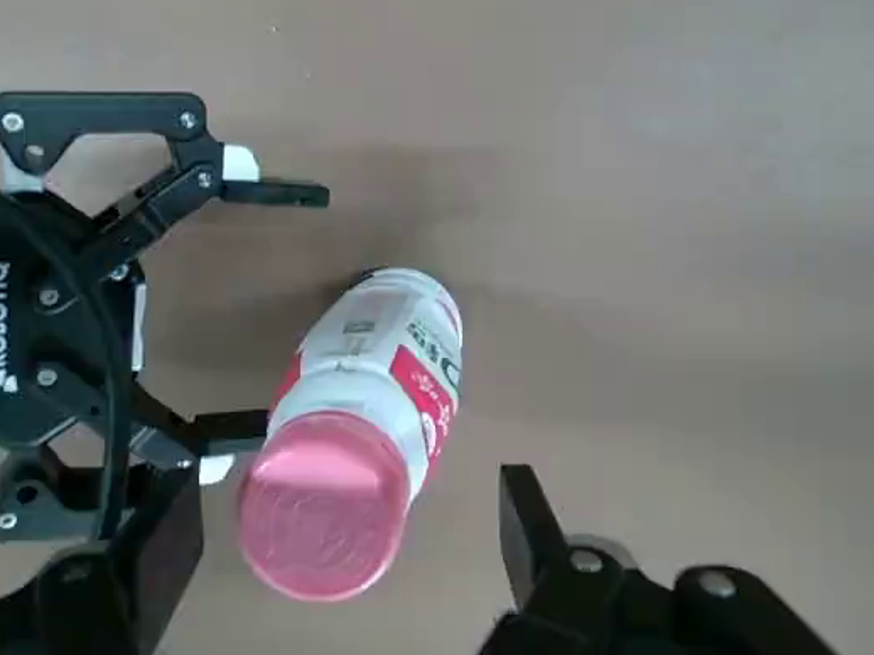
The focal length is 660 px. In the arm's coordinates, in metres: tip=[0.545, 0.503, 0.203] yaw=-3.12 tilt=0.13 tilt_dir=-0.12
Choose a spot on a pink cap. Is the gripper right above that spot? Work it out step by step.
Pink cap: pixel (319, 507)
Going straight down, the gripper lands at: (354, 481)
Offset right in the picture ≈ -0.006 m
Offset up in the picture ≈ -0.002 m
Picture right, in the arm's axes = (cos(yaw), sin(yaw)) = (cos(-3.12), sin(-3.12)) = (-1.000, -0.022)
Picture up, in the arm's axes = (-sin(yaw), cos(yaw)) = (0.022, -1.000)
Move = offset right × picture right + offset up × picture up = -0.006 × (-1.000, -0.022) + (-0.002) × (0.022, -1.000) = (0.006, 0.002) m
New position = tip + move = (0.545, 0.503) + (0.006, 0.002) = (0.551, 0.505) m
Distance to move = √(0.006² + 0.002²) = 0.006 m
Lined up (within 0.02 m)? 0.006 < 0.02, so yes
